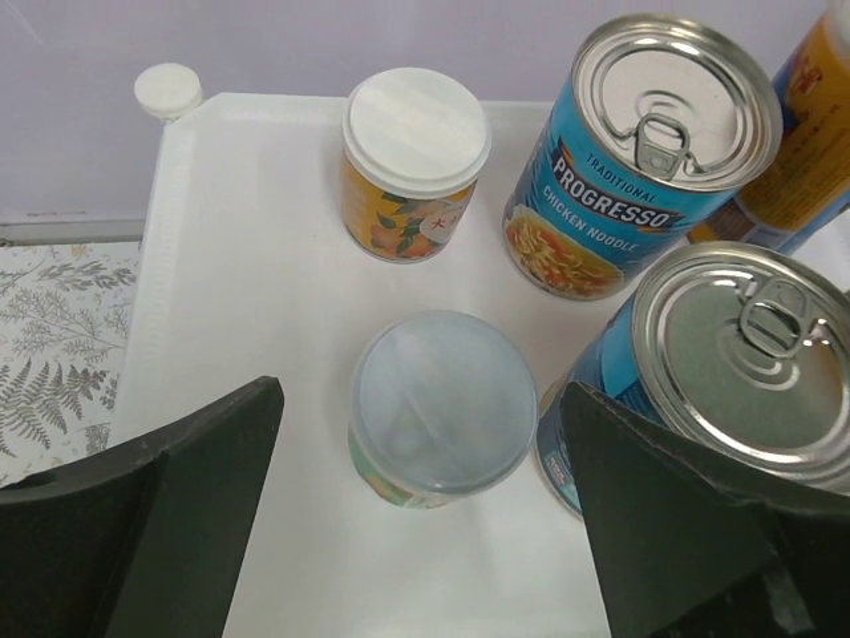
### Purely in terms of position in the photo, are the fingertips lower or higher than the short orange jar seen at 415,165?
lower

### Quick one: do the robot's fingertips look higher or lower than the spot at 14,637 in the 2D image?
higher

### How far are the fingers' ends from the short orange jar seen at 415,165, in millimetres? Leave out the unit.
110

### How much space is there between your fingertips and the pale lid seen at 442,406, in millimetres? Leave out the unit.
35

